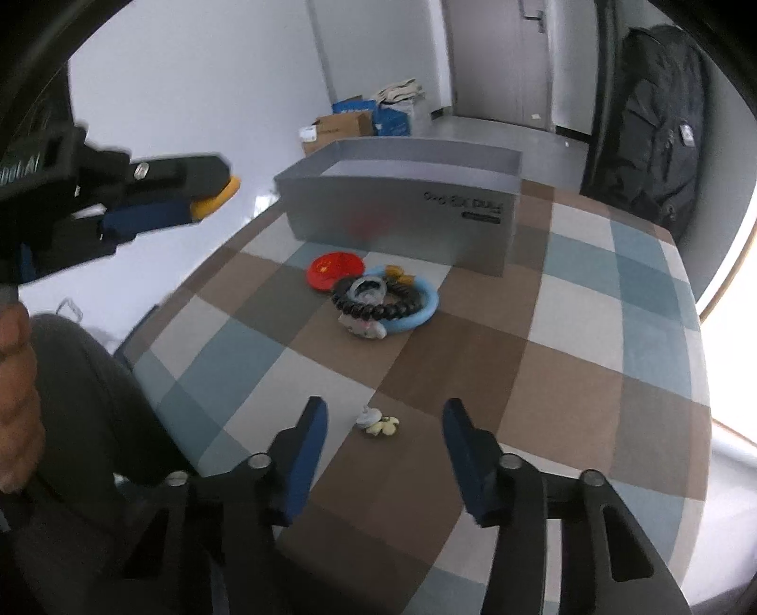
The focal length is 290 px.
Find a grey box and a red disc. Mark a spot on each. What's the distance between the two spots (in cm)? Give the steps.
Grey box: pixel (426, 199), depth ≈ 16.2 cm
Red disc: pixel (330, 267), depth ≈ 20.1 cm
Gap across the image ≈ 7.3 cm
Depth gap = 20.1 − 16.2 = 3.9 cm
Total distance = √(gap across the image² + depth gap²) = √(7.3² + 3.9²) = 8.3 cm
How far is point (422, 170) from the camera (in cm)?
23.6
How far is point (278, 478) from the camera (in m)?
0.07
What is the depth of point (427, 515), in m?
0.10
